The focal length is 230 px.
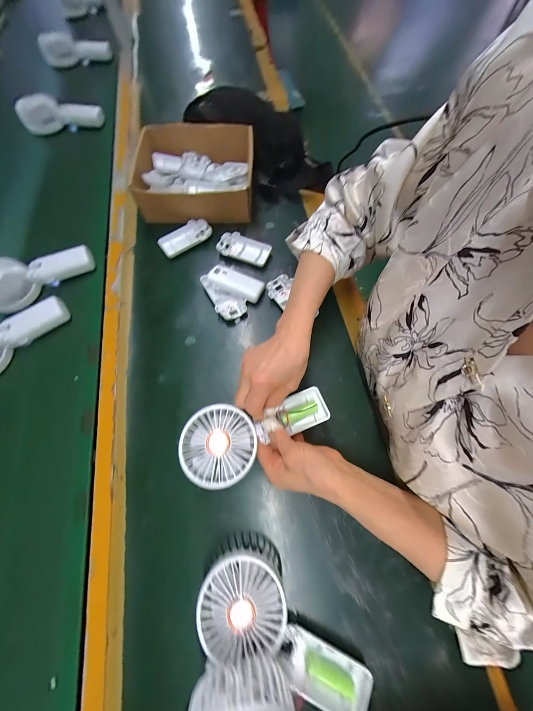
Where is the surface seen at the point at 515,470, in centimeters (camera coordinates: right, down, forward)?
(17.4, 8.0, 16.0)

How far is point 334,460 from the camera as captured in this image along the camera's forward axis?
0.818 feet

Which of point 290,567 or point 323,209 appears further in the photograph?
point 323,209

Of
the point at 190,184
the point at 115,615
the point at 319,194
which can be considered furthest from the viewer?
the point at 319,194

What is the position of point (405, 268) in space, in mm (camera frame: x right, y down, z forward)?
(145, -91, 240)

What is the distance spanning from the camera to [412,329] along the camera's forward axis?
0.222m

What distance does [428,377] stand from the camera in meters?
0.217

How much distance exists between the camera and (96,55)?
0.709 m

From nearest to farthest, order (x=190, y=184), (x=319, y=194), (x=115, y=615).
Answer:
(x=115, y=615)
(x=190, y=184)
(x=319, y=194)

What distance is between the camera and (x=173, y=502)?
29.6cm

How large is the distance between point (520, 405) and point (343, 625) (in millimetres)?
298

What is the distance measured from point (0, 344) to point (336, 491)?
522 millimetres

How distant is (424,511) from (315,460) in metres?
0.119

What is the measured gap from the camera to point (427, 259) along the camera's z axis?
222 mm

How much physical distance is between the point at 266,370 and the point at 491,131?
253mm

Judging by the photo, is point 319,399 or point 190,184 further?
point 190,184

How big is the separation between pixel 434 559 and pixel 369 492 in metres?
0.077

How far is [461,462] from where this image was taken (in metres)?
0.193

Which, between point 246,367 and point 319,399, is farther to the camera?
point 319,399

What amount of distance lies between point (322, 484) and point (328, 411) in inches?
3.41

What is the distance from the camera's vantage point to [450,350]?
7.82 inches

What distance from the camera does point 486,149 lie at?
0.561 ft

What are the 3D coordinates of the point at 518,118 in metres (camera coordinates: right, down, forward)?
(0.169, -0.160, 0.154)
